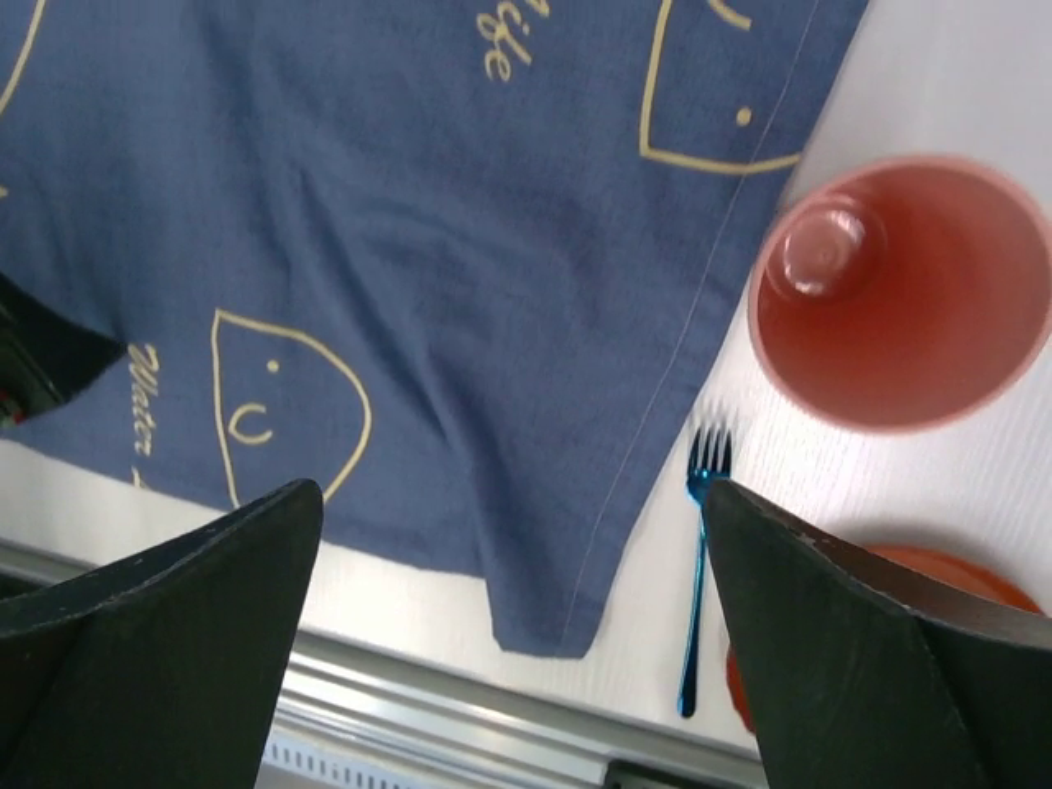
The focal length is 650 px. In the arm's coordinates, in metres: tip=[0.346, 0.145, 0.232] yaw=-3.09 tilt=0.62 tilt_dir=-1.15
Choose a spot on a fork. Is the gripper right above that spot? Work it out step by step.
Fork: at (710, 451)
Going straight down, the gripper lands at: (610, 325)
Gap right in the picture ≈ 0.060 m
Gap up in the picture ≈ -0.068 m
Picture right, in the arm's axes = (cos(yaw), sin(yaw)) = (cos(-3.09), sin(-3.09)) = (-0.999, -0.052)
Picture up, in the arm's axes = (-sin(yaw), cos(yaw)) = (0.052, -0.999)
Move = gap right × picture right + gap up × picture up = 0.060 × (-0.999, -0.052) + (-0.068) × (0.052, -0.999) = (-0.063, 0.065) m
Goal = tip + move = (0.346, 0.145) + (-0.063, 0.065) = (0.283, 0.210) m
Length of the move = √((-0.063)² + 0.065²) = 0.091 m
Lined up (within 0.02 m)? 0.091 ≥ 0.02, so no
